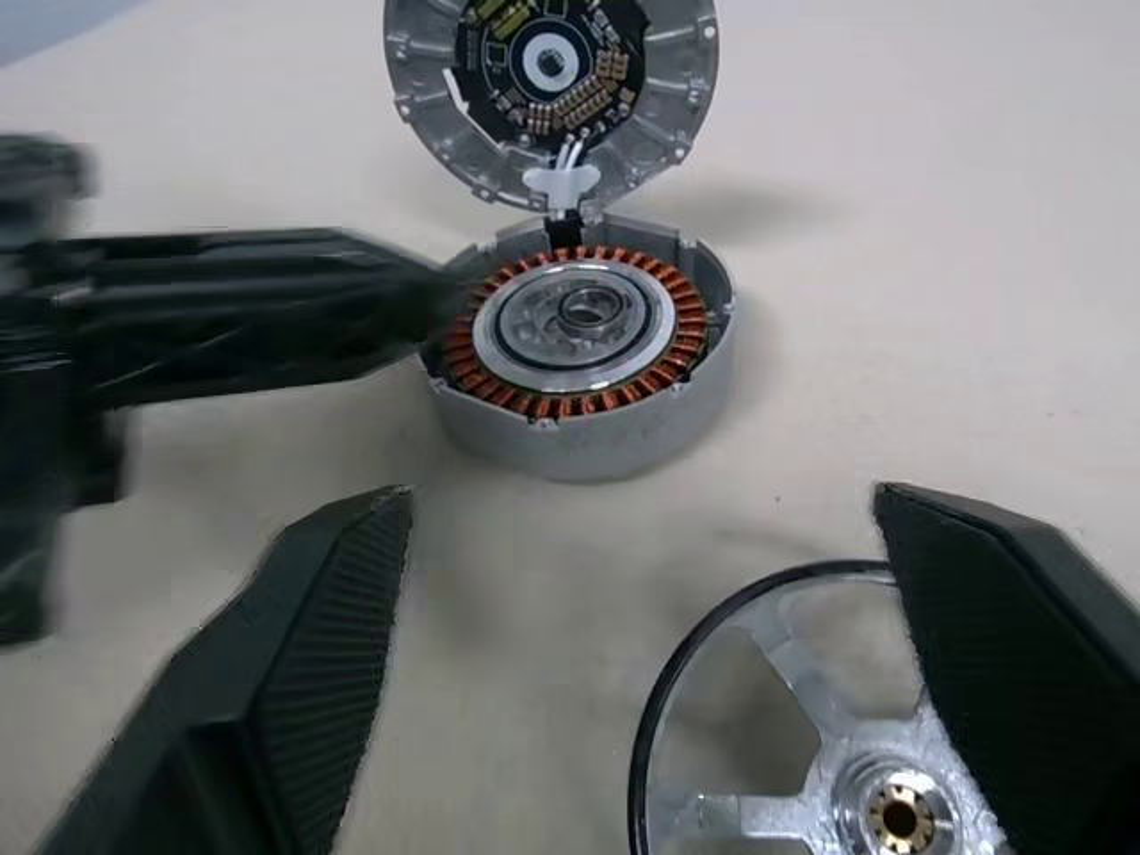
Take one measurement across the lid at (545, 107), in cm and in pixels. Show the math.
Physical span: about 9.1 cm
Opposite edges: (398, 107), (708, 107)
Span in the image = 708 - 398 = 310 px
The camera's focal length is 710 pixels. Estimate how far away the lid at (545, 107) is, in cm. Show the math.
Depth = focal length * physical span / span in the image = 710 * 9.1 / 310 = 20.8 cm
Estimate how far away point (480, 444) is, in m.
0.197
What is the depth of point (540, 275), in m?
0.223
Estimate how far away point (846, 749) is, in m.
0.117
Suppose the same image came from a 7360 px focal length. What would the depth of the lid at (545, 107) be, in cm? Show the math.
Depth = focal length * physical span / span in the image = 7360 * 9.1 / 310 = 216.1 cm
